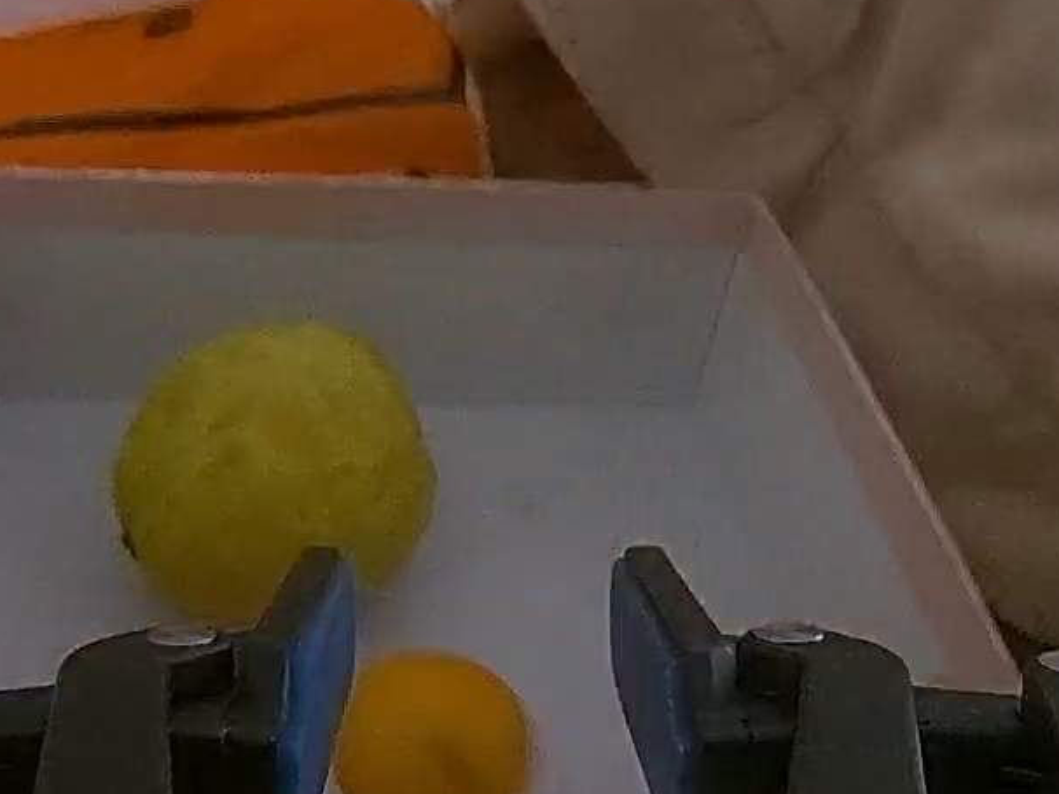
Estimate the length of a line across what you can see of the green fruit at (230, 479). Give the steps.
True size ≈ 6.0 cm
Edge pixels: (118, 512), (420, 426)
Size in the image = √((420 − 118)² + (512 − 426)²) = 314 px
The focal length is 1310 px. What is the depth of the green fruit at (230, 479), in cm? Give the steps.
Distance = focal length × true size / size in the image = 1310 × 6.0 / 314 = 25.0 cm
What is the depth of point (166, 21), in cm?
31.2
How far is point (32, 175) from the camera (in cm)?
27.0
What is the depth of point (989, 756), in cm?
8.9
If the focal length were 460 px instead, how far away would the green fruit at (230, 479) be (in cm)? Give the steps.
Distance = focal length × true size / size in the image = 460 × 6.0 / 314 = 8.8 cm
